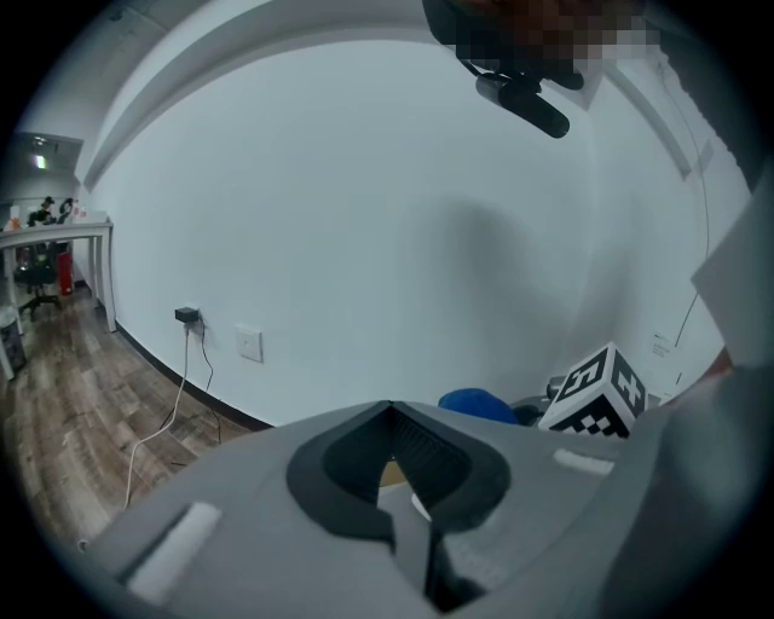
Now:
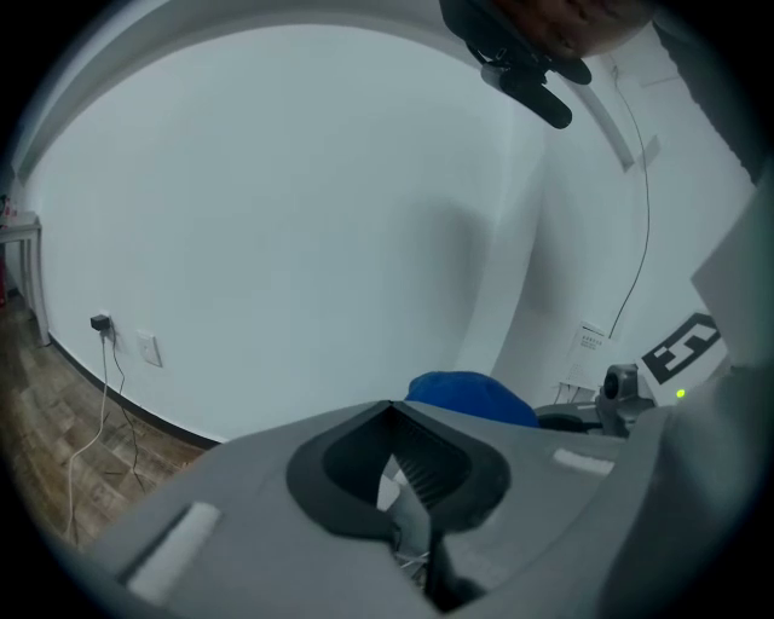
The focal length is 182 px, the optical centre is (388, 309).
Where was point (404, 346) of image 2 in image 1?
[518, 348]
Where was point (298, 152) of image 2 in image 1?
[439, 167]
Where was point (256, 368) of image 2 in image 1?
[382, 366]
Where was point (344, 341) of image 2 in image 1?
[471, 342]
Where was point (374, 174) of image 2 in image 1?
[505, 194]
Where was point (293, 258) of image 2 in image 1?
[438, 264]
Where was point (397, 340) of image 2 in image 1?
[514, 343]
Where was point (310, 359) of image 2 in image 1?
[438, 359]
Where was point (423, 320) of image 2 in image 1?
[536, 326]
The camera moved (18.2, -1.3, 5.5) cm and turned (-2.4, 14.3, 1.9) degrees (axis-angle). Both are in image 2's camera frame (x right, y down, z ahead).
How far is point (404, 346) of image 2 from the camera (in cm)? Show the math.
Same point in image 1: (518, 348)
Lens distortion: too large to triangulate
Depth ≈ 40.7 cm
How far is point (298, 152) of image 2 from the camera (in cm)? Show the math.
Same point in image 1: (439, 167)
Lens distortion: too large to triangulate
Depth ≈ 25.3 cm
